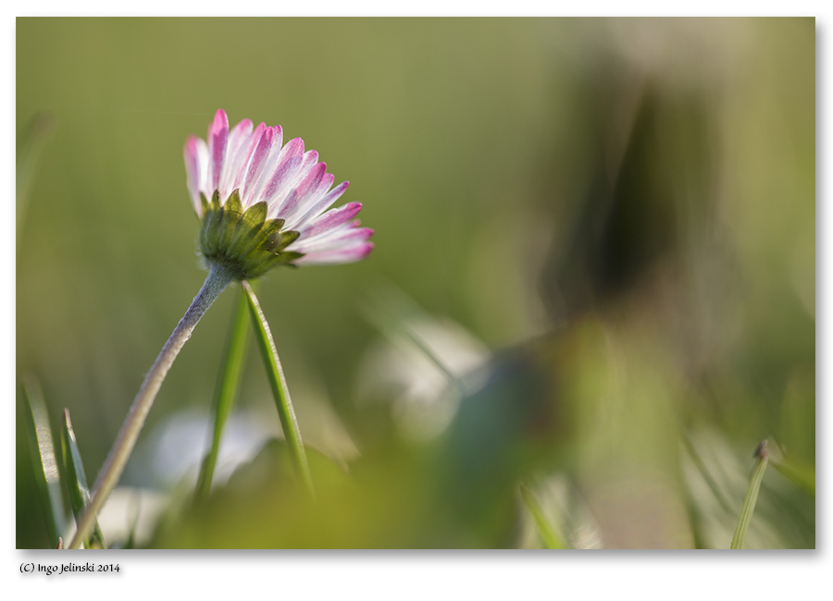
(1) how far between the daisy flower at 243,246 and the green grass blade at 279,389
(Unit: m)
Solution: 0.014 m
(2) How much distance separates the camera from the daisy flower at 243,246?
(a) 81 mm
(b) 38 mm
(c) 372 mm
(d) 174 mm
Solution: a
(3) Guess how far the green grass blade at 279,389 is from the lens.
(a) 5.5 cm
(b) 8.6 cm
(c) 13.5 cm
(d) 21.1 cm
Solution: b
